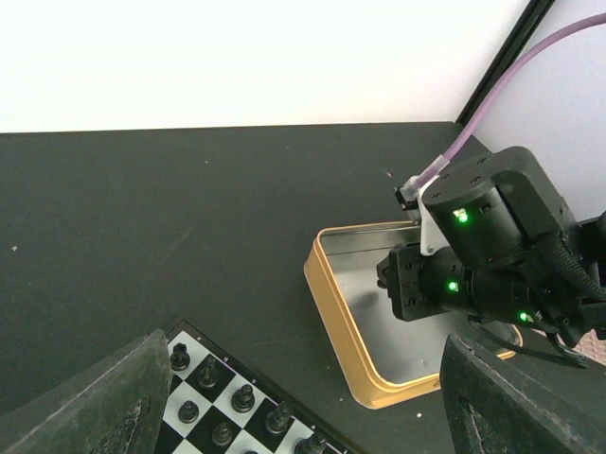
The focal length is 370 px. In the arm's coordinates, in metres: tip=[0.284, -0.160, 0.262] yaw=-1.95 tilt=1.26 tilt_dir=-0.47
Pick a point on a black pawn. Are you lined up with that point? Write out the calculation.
Black pawn: at (180, 358)
Spot straight below the gripper: below the image
Offset right in the image: about -0.051 m
Offset up in the image: about 0.097 m
Image right, in the arm's axes = (cos(yaw), sin(yaw)) = (cos(-1.95), sin(-1.95)) = (-0.370, -0.929)
Image up, in the arm's axes = (-sin(yaw), cos(yaw)) = (0.929, -0.370)
Move = offset right * image right + offset up * image up = -0.051 * (-0.370, -0.929) + 0.097 * (0.929, -0.370) = (0.109, 0.011) m
Target = tip + move = (0.284, -0.160) + (0.109, 0.011) = (0.393, -0.149) m
Length of the move = sqrt(0.109^2 + 0.011^2) = 0.110 m
Lined up (within 0.02 m)? 0.110 >= 0.02, so no
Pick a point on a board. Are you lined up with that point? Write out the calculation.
Board: at (180, 437)
Spot straight below the gripper: below the image
Offset right in the image: about -0.038 m
Offset up in the image: about 0.044 m
Image right, in the arm's axes = (cos(yaw), sin(yaw)) = (cos(-1.95), sin(-1.95)) = (-0.370, -0.929)
Image up, in the arm's axes = (-sin(yaw), cos(yaw)) = (0.929, -0.370)
Move = offset right * image right + offset up * image up = -0.038 * (-0.370, -0.929) + 0.044 * (0.929, -0.370) = (0.055, 0.019) m
Target = tip + move = (0.284, -0.160) + (0.055, 0.019) = (0.339, -0.141) m
Length of the move = sqrt(0.055^2 + 0.019^2) = 0.058 m
Lined up (within 0.02 m)? 0.058 >= 0.02, so no
